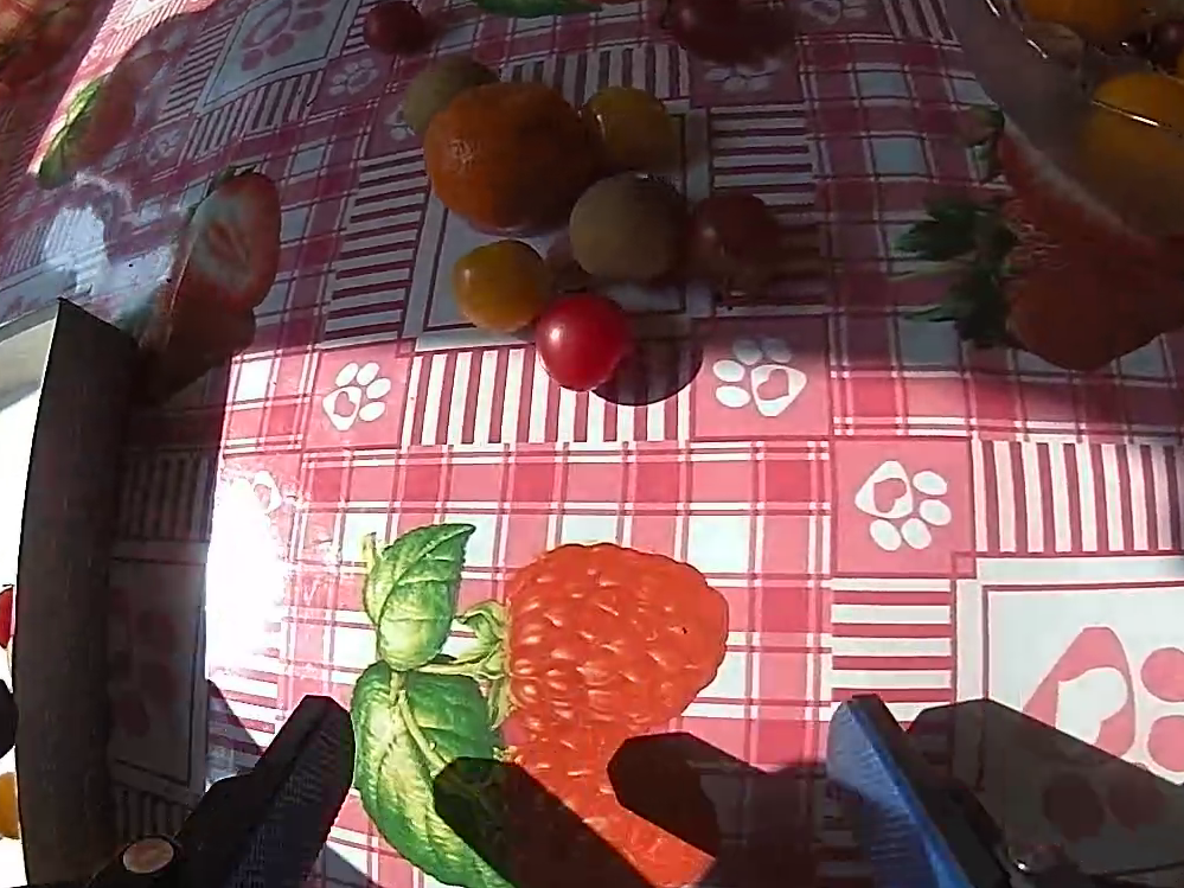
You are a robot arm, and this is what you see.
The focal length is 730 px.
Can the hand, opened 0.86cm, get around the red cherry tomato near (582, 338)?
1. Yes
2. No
2
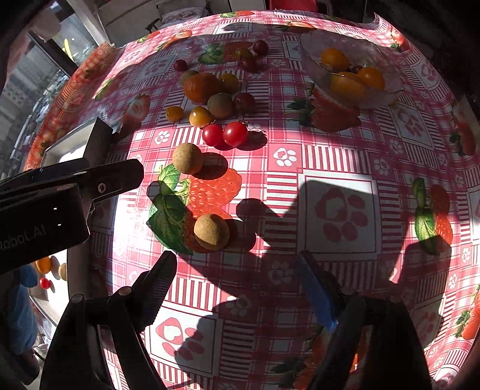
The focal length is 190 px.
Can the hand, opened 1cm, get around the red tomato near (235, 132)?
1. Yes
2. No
2
